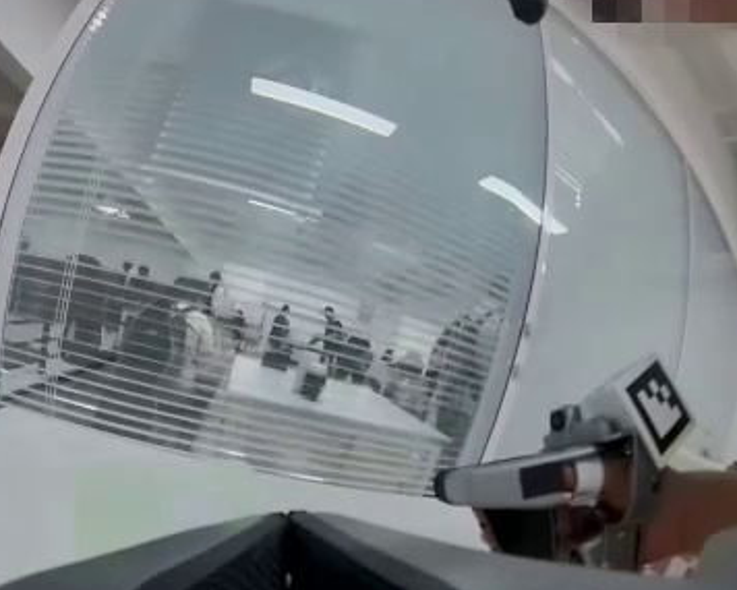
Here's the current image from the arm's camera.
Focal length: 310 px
Tell me the distance between the camera and the folder at (137, 502). Use m. No need to be exact. -> 0.25
Tell me the distance between the camera and the surface at (23, 203). Use m. No need to be exact. -> 0.34
Tell me the distance between the camera and the surface at (203, 201). Use m. No need to be exact. -> 0.48
Tell me the distance between the camera and the surface at (98, 441). Use m. No need to be exact. -> 0.33
